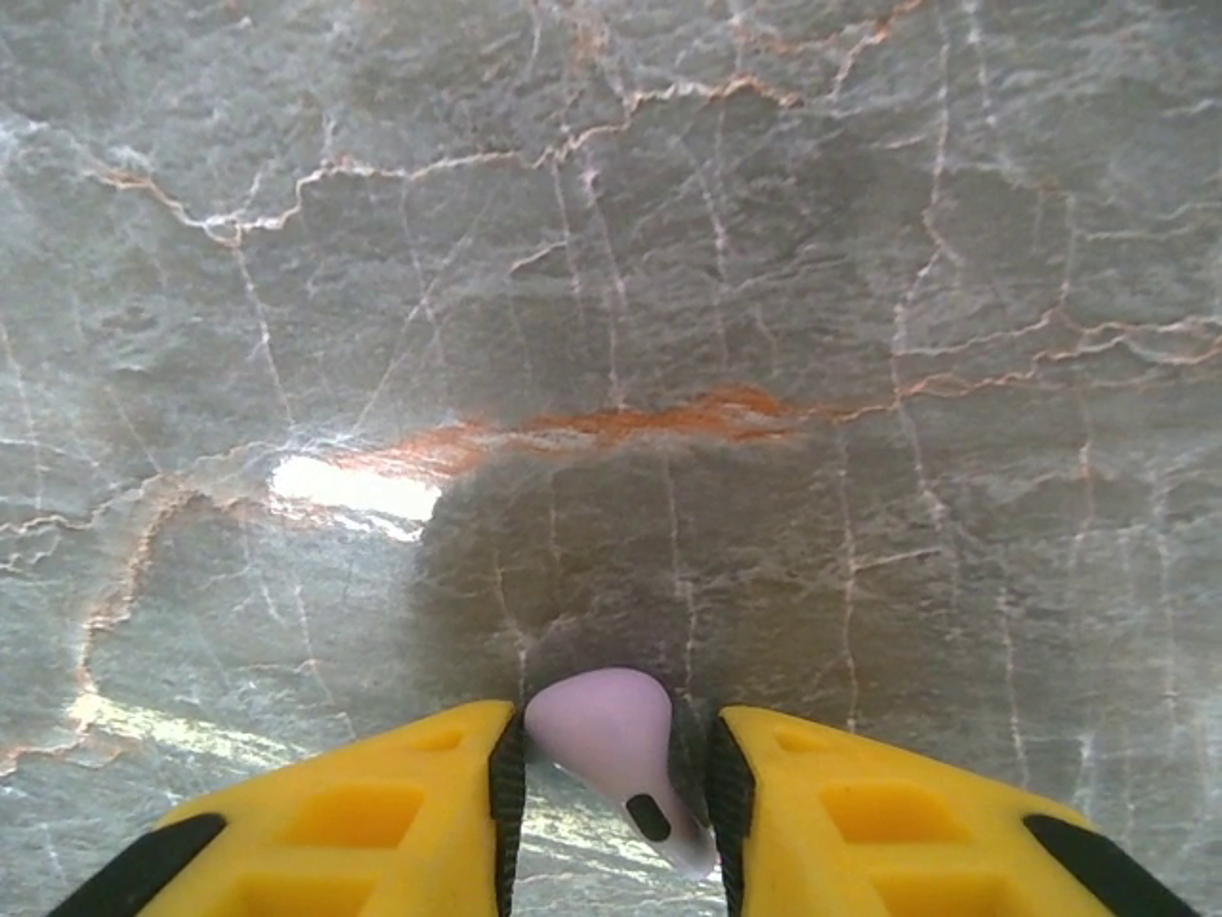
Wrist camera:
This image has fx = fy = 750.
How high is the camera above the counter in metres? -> 0.077 meters.
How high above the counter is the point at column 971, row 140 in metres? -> 0.000 meters.
